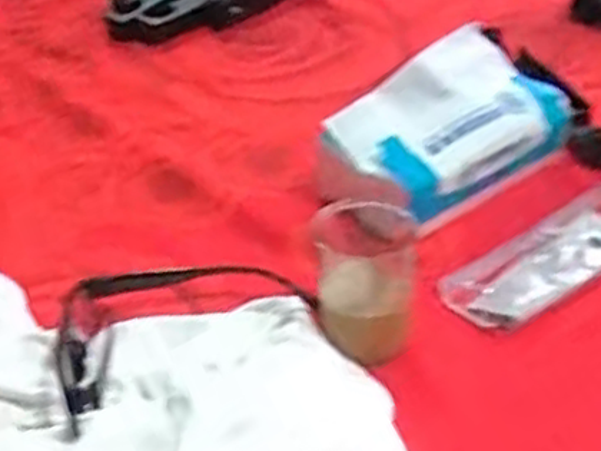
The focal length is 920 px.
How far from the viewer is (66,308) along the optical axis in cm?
52.8

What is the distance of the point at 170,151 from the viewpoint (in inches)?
27.23

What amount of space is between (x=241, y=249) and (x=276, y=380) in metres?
0.161

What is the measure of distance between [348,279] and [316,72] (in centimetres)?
34.0

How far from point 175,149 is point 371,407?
0.307 m

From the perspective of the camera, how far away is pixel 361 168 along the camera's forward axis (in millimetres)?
581

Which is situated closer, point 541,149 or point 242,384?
point 242,384

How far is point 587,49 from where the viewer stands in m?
0.780

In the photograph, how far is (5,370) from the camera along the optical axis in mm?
458

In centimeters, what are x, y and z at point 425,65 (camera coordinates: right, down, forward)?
(8.2, -10.5, 60.3)

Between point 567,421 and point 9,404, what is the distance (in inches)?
10.78

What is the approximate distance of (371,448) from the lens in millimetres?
437

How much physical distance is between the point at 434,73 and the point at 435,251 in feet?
0.385

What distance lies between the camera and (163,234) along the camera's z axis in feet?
2.048

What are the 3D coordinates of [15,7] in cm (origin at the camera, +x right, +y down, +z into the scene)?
(-28.4, -21.6, 91.8)

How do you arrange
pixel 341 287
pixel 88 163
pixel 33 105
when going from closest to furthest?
1. pixel 341 287
2. pixel 88 163
3. pixel 33 105

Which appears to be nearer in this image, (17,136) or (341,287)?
(341,287)

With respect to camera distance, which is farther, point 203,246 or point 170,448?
point 203,246

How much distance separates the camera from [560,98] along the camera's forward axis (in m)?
0.637

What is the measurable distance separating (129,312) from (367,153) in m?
0.179

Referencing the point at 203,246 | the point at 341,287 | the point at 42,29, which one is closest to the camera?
the point at 341,287

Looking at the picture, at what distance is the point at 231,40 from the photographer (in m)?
0.856

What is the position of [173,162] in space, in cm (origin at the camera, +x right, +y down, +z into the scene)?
(-9.3, -4.6, 67.9)
